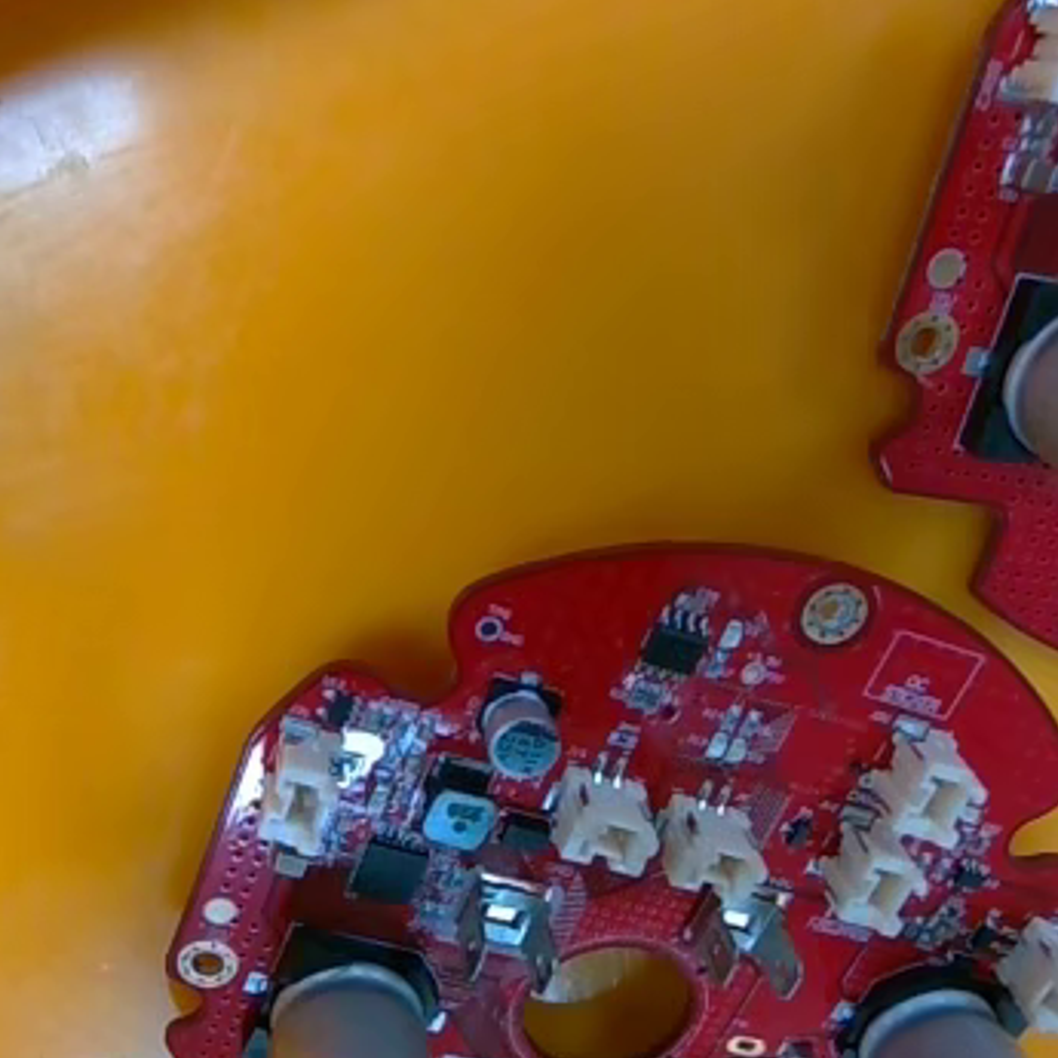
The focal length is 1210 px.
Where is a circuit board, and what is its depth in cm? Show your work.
Location: (762, 734)
Edges: (173, 948), (1008, 849)
Apparent size = √((1008 - 173)² + (948 - 849)²) = 841 px
Actual size ≈ 8.5 cm
Distance from the camera = focal length × actual size / apparent size = 1210 × 8.5 / 841 = 12.2 cm
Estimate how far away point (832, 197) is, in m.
0.11
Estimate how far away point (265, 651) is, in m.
0.12
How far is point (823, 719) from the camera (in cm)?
11.4
